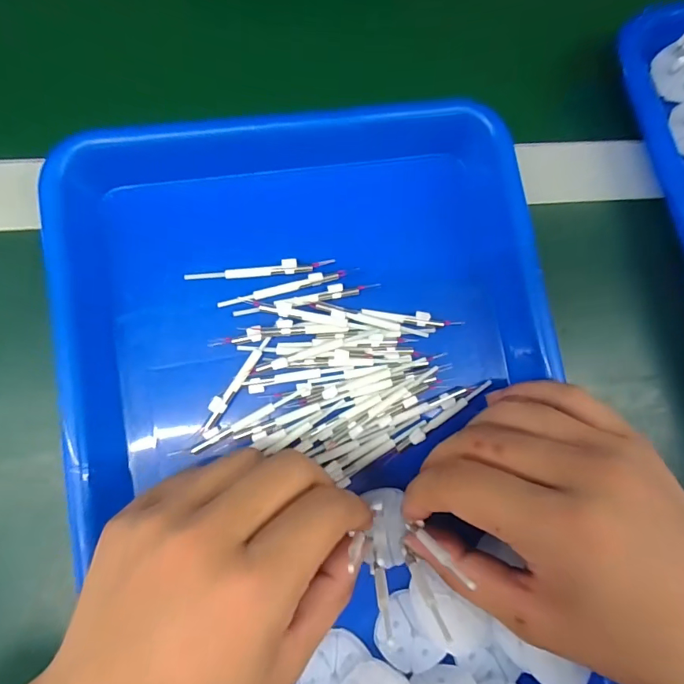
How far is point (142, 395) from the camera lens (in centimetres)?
23.5

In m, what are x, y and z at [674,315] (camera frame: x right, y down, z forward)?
(0.211, -0.017, 0.276)

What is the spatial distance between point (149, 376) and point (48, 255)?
0.250 feet

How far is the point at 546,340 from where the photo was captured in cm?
23.3

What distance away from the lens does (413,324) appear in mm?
248

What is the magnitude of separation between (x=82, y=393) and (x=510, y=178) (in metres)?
0.248

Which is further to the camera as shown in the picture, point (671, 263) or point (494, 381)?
point (671, 263)

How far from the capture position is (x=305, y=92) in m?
0.793

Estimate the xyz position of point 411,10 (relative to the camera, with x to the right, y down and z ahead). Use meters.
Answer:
(0.114, -0.544, 0.717)

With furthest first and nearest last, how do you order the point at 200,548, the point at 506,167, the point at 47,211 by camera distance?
the point at 506,167
the point at 47,211
the point at 200,548

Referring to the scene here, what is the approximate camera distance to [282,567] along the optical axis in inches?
5.99

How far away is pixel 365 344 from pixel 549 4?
2.303 ft

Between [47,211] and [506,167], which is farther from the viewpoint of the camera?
[506,167]

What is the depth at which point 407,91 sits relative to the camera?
787 mm

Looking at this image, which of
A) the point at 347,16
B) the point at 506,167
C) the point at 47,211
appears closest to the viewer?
the point at 47,211

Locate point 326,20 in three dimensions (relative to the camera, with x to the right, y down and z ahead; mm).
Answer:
(-26, -537, 730)

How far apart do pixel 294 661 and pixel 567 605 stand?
0.107m

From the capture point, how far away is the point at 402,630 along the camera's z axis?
222 millimetres

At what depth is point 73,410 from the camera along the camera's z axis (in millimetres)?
203

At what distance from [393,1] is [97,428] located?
0.807 metres

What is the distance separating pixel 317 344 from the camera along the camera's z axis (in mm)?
233

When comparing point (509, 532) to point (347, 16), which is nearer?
point (509, 532)
